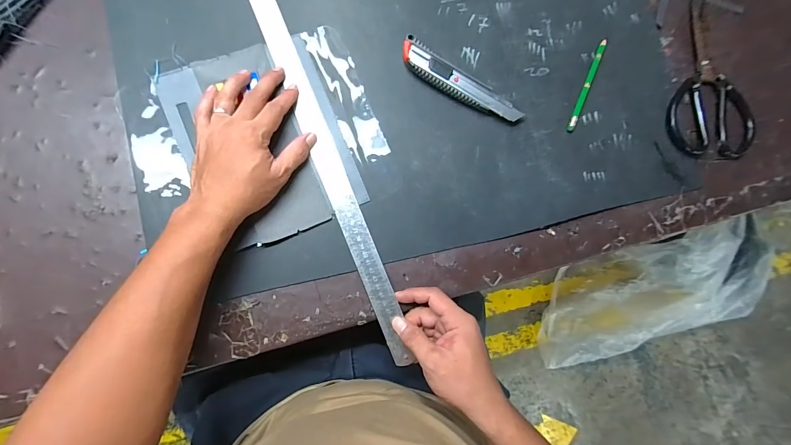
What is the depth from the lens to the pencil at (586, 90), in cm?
44.2
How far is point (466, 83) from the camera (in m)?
0.411
